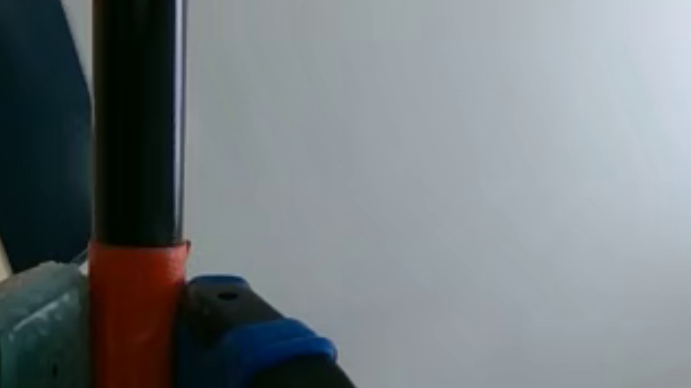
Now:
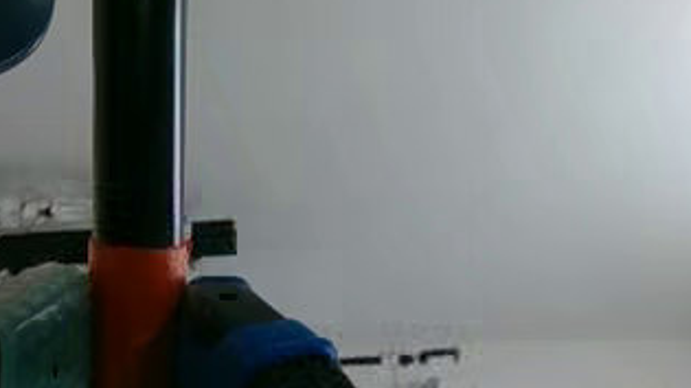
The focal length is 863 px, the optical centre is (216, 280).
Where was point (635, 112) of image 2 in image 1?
[678, 155]
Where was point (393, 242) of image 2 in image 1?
[471, 334]
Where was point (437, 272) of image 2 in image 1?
[522, 355]
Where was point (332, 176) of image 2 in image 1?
[395, 284]
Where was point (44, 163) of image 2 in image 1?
hidden
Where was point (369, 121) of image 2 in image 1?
[419, 224]
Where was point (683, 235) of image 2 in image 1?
out of view
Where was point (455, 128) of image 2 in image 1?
[504, 211]
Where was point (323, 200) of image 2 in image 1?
[391, 309]
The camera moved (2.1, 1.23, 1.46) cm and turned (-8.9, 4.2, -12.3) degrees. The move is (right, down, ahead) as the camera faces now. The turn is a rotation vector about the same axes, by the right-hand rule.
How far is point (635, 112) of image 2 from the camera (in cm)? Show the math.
Same point in image 1: (678, 155)
Lens distortion: too large to triangulate
Estimated depth ≈ 172.2 cm
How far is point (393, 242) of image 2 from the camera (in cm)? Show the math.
Same point in image 1: (471, 334)
Lens distortion: small
Without the rotation = (471, 334) rotated by (8.9, -4.2, 12.3) degrees = (401, 246)
Disparity in x = 401 − 393 = 8 px, too small to triangulate
Estimated depth ≈ 207.1 cm
